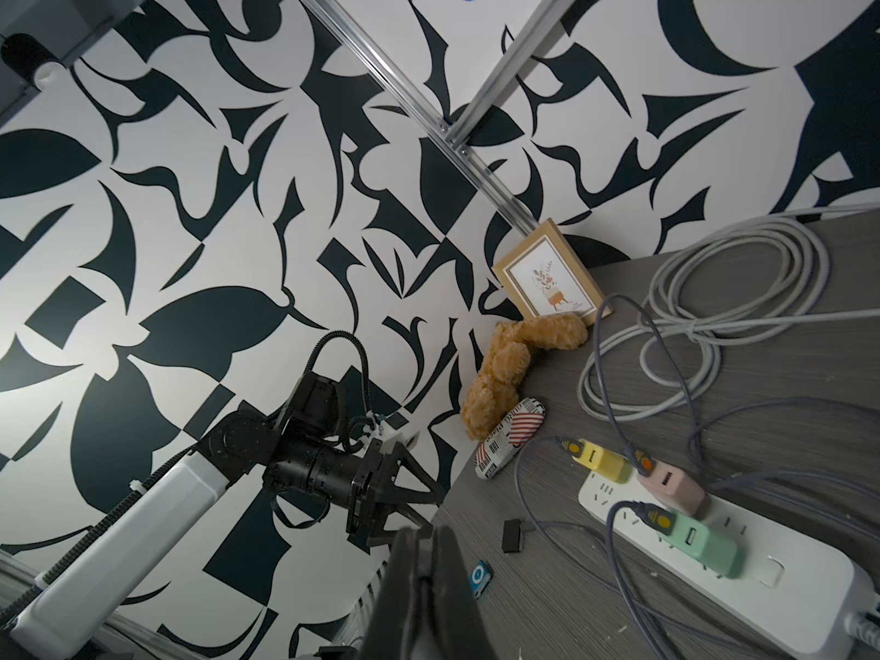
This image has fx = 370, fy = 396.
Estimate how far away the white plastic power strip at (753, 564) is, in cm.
27.8
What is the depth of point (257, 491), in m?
0.68
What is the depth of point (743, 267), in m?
0.49
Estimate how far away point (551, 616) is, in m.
0.42
